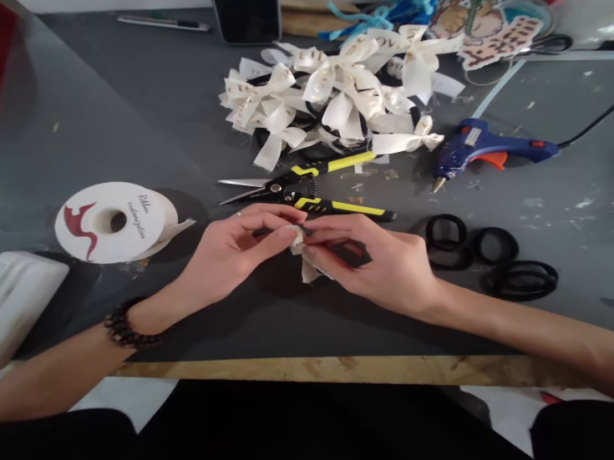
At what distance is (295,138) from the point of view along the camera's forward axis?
0.276 metres

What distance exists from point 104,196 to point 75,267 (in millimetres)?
115

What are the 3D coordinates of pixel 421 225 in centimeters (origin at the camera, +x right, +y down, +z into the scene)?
(12.9, -0.8, 30.9)

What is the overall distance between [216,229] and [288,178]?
116 millimetres

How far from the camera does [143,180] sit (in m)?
0.303

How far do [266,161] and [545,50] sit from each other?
1.295 feet

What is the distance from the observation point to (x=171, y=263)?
0.981 feet

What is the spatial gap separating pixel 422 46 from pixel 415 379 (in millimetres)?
456

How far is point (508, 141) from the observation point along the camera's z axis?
0.962 ft

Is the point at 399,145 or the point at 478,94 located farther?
the point at 478,94

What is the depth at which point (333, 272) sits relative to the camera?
24.1 centimetres

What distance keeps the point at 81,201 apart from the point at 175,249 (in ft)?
0.399

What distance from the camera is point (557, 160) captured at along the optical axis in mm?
322

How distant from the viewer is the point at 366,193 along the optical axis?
0.308 metres

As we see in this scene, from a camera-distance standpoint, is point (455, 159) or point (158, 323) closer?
point (158, 323)

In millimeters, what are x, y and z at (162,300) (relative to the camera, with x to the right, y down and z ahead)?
(-126, 80, 231)

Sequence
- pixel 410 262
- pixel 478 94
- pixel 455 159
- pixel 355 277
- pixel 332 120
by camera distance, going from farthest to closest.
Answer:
pixel 478 94
pixel 455 159
pixel 332 120
pixel 355 277
pixel 410 262

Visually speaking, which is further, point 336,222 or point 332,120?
point 332,120

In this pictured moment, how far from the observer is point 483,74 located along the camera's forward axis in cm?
32.3

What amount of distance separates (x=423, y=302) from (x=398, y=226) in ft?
0.381

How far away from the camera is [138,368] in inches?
11.57

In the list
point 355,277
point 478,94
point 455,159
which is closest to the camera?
point 355,277

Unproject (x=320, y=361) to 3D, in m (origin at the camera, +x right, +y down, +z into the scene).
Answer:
(0.013, 0.181, 0.297)
